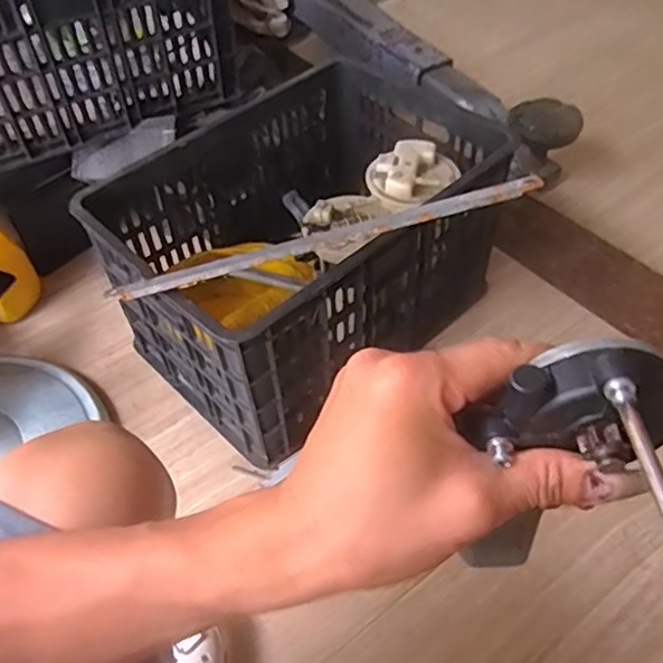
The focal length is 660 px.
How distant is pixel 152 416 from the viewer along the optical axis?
36.87 inches

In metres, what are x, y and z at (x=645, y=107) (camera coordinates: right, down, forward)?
(0.634, -0.452, 1.351)

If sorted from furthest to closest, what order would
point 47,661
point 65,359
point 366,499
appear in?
point 65,359 → point 47,661 → point 366,499

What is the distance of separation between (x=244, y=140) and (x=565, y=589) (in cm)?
74.0

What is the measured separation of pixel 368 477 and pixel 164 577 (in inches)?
3.52

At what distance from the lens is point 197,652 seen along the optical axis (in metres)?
0.661

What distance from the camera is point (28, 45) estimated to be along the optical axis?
2.848ft

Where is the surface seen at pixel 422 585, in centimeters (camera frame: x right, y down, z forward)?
(10.0, 28.1, 73.1)

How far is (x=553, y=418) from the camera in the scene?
0.245 m

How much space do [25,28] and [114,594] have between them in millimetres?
833

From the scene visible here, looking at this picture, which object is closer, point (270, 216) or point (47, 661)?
point (47, 661)

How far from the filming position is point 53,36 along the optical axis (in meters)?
0.888

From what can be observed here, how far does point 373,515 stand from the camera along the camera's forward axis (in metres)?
0.234

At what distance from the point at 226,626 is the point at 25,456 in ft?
1.459

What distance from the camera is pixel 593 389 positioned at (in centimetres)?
23.4

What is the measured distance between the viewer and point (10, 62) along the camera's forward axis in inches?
34.33

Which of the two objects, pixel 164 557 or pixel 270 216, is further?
pixel 270 216

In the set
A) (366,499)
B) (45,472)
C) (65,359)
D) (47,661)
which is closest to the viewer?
(366,499)

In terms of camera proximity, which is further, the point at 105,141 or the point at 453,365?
the point at 105,141

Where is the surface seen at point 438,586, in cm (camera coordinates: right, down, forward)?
(11.8, 28.2, 73.0)

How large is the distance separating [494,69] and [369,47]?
0.293 metres

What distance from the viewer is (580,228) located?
3.694 feet

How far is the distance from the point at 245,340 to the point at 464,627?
39.0 cm
